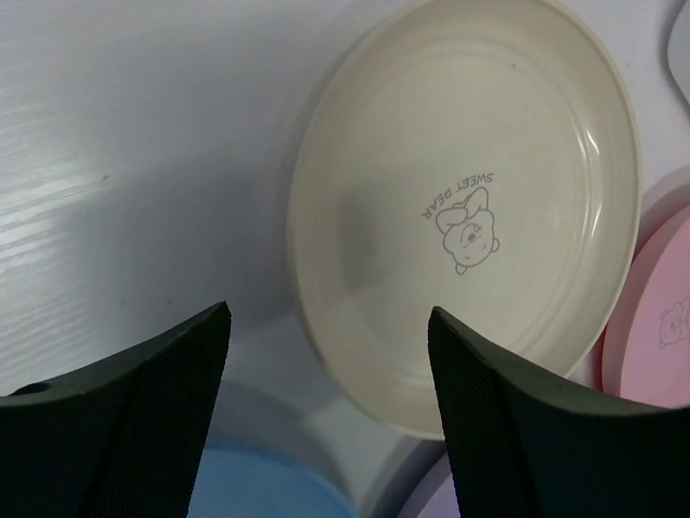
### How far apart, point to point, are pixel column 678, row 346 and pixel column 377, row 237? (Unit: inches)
10.8 in

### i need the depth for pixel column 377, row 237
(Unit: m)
0.187 m

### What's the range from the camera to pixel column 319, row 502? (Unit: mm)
191 mm

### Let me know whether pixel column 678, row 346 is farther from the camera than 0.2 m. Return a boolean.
true

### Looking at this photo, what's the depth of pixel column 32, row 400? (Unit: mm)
65 mm

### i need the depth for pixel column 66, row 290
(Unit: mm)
142 mm

